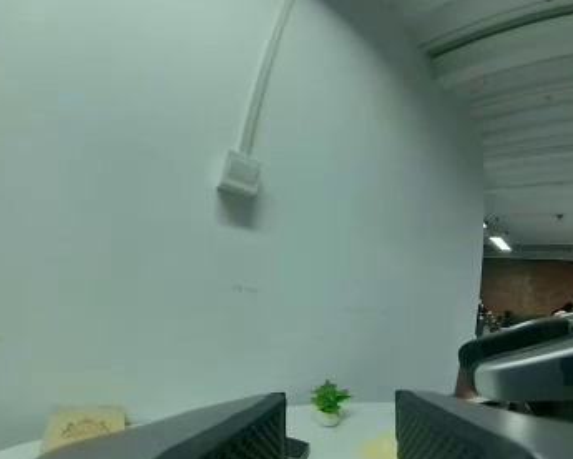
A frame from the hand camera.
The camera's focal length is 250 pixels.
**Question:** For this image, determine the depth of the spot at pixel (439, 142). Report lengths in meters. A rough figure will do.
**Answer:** 1.25 m

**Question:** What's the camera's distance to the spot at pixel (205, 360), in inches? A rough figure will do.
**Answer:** 21 in

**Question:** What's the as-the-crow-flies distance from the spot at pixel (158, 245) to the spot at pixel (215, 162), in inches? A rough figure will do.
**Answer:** 9 in

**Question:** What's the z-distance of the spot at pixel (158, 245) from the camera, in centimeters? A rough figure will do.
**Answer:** 52 cm

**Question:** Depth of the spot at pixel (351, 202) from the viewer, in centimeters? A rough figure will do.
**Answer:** 83 cm

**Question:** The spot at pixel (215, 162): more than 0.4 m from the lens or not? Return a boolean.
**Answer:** true

